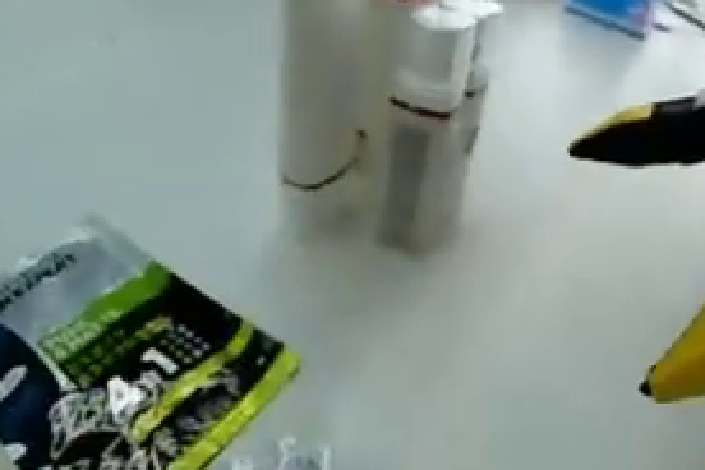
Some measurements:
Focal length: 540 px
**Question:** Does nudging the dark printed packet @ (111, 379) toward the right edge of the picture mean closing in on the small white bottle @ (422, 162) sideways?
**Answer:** yes

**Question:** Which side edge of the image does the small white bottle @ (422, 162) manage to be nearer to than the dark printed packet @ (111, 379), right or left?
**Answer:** right

